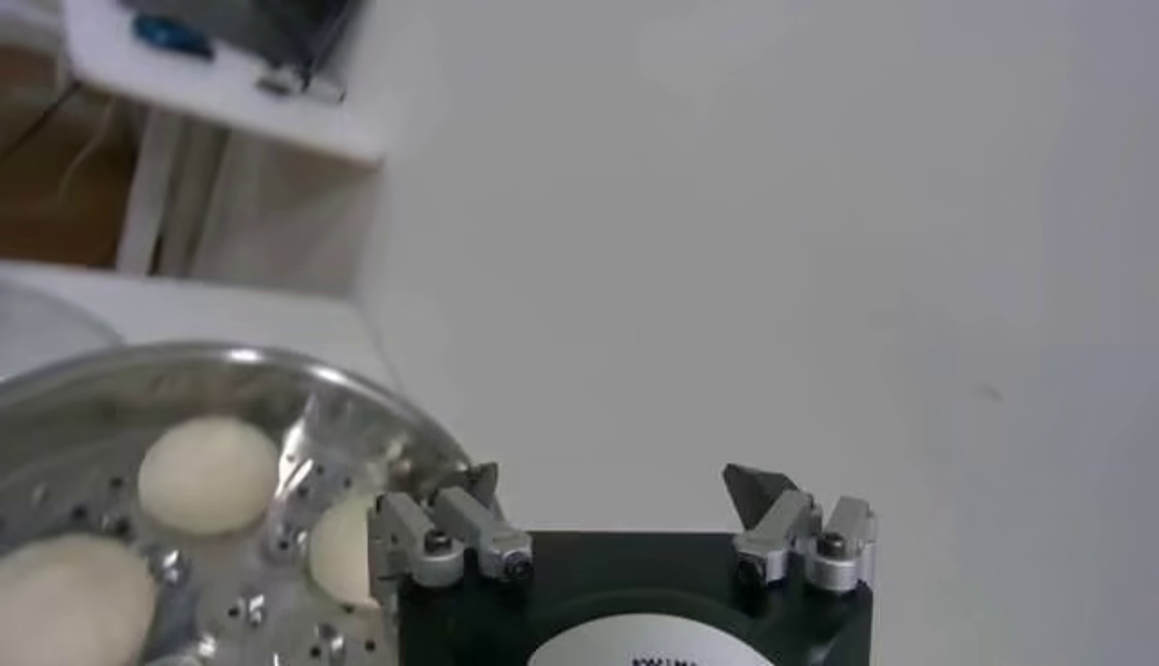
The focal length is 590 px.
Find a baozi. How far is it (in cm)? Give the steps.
Position in the image: (207, 475)
Edge pixels: (208, 417), (208, 536)
Size in pixels = 536 - 417 = 119 px
Actual size ~ 7.5 cm
Depth = focal length * actual size / size in pixels = 590 * 7.5 / 119 = 37.2 cm
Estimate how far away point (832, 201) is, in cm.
40.7
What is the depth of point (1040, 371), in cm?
32.3
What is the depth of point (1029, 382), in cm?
32.6
